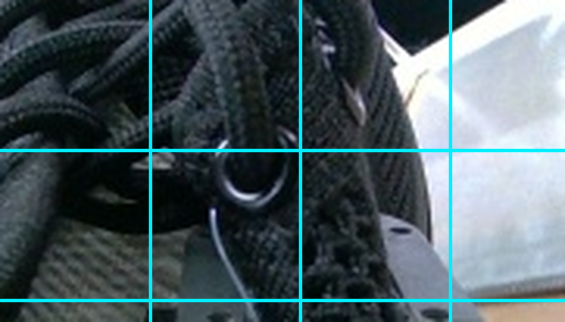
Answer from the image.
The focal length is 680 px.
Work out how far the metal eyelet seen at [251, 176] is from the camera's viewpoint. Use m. About 0.083m.
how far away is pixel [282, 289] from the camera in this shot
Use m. About 0.080m.
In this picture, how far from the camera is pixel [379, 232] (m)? About 0.087m.
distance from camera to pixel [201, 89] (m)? About 0.086m.
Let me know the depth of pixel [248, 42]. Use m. About 0.084m.
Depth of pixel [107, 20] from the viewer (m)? About 0.102m.
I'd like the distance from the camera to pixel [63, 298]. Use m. About 0.098m.
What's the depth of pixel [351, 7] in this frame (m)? About 0.099m.
